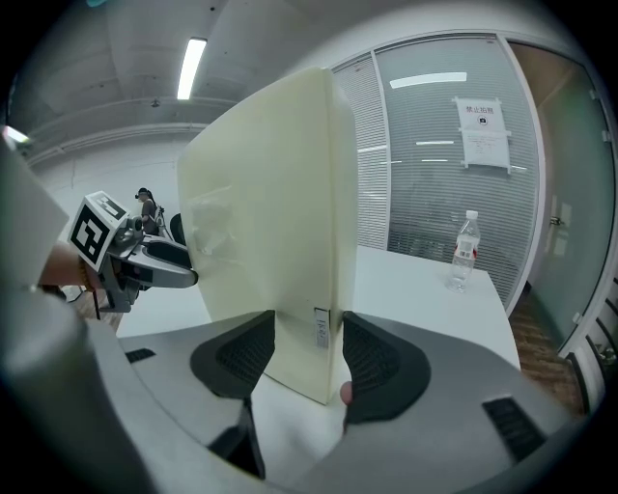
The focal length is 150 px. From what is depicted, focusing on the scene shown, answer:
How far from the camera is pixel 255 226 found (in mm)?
103

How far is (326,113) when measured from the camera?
6.2 cm

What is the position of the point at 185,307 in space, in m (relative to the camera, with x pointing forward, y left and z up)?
(0.309, 0.334, -0.169)

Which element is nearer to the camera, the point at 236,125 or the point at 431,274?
the point at 236,125

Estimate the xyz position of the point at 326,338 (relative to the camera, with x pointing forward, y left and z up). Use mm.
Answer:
(97, -13, -69)

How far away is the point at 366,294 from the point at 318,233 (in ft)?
1.119

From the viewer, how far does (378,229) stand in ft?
3.716

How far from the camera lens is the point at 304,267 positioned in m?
0.094

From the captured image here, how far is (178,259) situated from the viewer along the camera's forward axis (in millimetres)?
195

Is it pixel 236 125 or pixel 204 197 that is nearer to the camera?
pixel 236 125

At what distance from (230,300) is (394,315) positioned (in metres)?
0.319

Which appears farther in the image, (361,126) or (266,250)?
(361,126)

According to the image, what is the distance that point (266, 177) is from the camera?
3.58 inches

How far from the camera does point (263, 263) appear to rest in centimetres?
10.7

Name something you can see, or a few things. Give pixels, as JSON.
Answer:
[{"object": "clear plastic water bottle", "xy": [464, 250]}, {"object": "white paper notice", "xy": [483, 136]}]

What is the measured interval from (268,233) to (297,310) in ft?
0.195

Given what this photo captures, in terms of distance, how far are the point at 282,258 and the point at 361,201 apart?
1.231 m

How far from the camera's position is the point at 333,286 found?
88 millimetres
